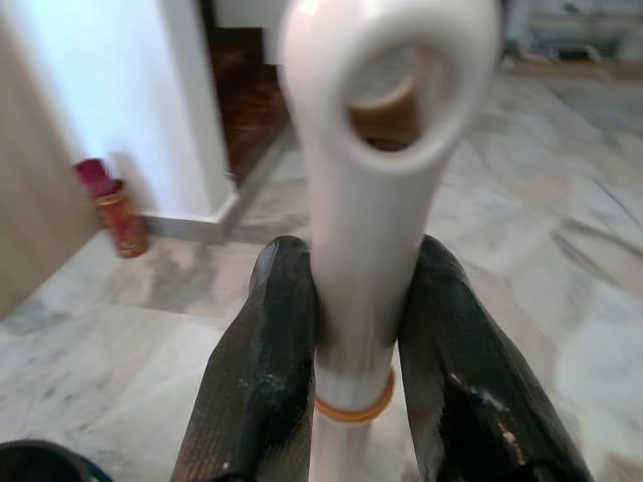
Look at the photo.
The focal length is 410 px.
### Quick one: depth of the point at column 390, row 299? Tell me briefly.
Maybe 7.9 centimeters.

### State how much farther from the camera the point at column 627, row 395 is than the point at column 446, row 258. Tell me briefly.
Looks like 78.6 centimeters.

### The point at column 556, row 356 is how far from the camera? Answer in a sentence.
It's 93.3 centimeters away.

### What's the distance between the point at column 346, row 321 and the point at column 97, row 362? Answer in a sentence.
I'd say 107.5 centimeters.

